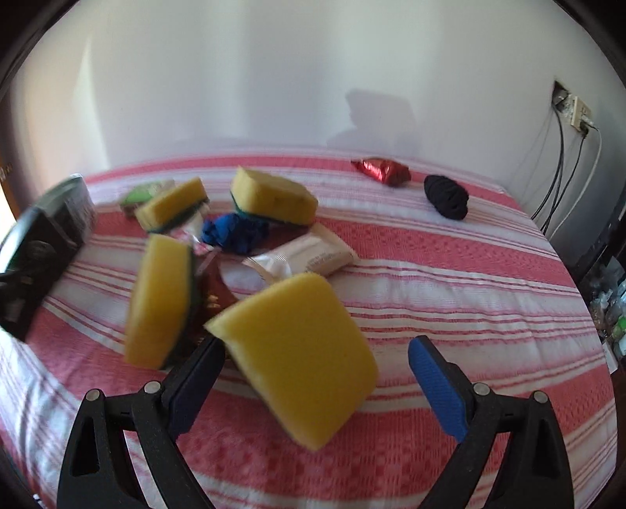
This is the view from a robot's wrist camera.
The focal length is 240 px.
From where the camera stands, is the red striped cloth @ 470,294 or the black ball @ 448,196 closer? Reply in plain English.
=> Looking at the red striped cloth @ 470,294 and the black ball @ 448,196, the camera sits closer to the red striped cloth.
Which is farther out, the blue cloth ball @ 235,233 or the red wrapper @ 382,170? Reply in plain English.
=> From the camera's viewpoint, the farther of the blue cloth ball @ 235,233 and the red wrapper @ 382,170 is the red wrapper.
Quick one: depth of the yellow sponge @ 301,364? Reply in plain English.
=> The yellow sponge @ 301,364 lies at roughly 9.2 cm from the camera.
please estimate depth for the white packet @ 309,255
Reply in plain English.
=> The range from the camera to the white packet @ 309,255 is 17.2 cm.
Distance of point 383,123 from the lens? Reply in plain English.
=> Point 383,123 lies at roughly 33.4 cm from the camera.
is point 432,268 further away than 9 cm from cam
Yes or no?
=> yes
